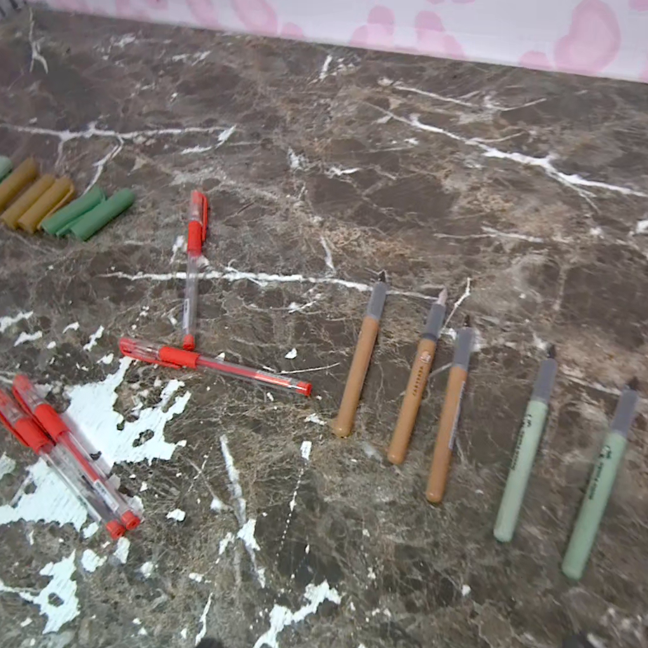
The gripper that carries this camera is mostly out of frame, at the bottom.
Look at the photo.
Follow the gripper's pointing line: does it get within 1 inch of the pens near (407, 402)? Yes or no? no
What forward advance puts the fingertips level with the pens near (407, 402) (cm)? 17.5 centimetres
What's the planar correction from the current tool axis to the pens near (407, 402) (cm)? 0.6 centimetres to the right; 4.4 centimetres down
